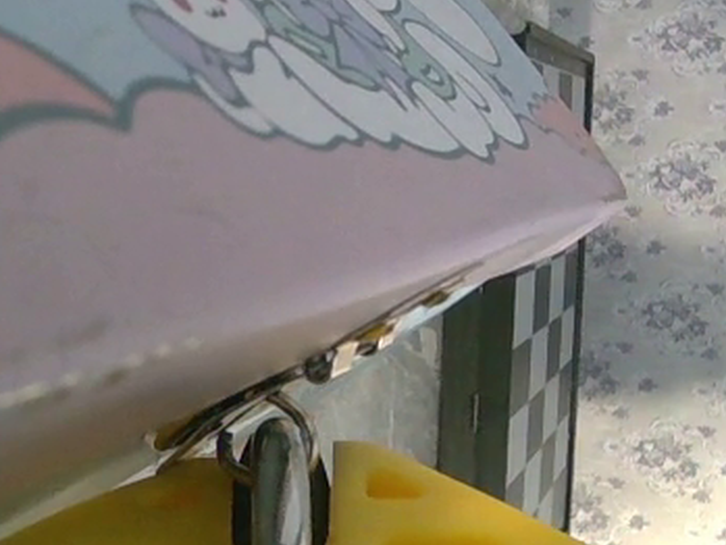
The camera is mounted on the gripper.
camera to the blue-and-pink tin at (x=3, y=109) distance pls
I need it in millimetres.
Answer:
Roughly 45 millimetres from the viewpoint.
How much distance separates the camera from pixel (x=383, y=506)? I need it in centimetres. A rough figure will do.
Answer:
Roughly 8 centimetres.
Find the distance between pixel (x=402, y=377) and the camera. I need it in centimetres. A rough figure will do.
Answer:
43 centimetres.
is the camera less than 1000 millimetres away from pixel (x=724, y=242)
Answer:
Yes
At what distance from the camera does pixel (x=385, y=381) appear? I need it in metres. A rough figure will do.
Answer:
It's roughly 0.41 metres from the lens.
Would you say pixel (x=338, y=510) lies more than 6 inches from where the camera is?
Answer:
No
